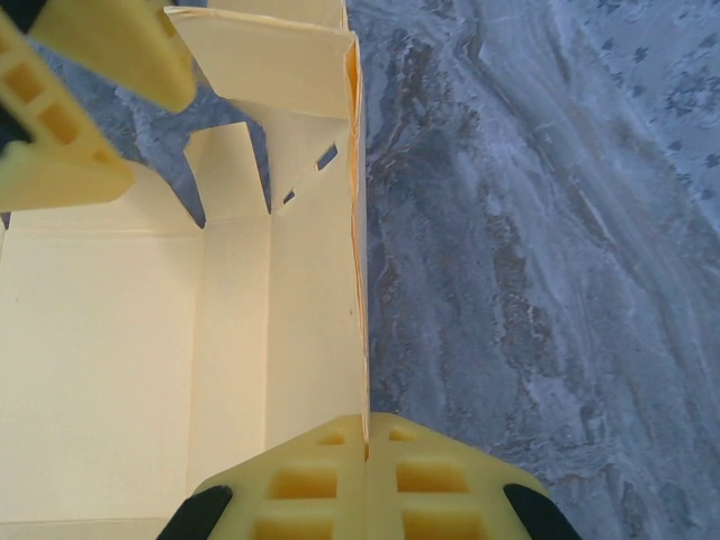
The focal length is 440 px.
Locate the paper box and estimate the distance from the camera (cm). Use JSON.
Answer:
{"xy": [114, 339], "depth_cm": 21.1}

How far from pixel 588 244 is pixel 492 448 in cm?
17.6

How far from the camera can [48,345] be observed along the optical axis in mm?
208

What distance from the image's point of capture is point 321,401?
0.140 m

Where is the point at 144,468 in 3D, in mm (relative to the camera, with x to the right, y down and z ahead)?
(-101, 92, 202)

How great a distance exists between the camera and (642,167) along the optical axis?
0.382m

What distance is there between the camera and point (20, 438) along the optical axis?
0.656ft

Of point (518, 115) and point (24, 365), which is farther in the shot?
point (518, 115)

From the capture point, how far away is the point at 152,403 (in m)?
0.208

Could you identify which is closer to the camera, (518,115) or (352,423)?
(352,423)

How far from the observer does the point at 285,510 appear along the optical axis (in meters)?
0.060

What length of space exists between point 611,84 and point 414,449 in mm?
441

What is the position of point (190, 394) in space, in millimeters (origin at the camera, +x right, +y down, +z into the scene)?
(-82, 59, 209)

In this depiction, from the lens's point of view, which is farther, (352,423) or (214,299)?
(214,299)

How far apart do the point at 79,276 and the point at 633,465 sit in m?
0.362

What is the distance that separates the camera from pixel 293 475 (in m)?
0.072

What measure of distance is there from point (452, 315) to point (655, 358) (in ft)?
0.553

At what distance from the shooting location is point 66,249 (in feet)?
0.709
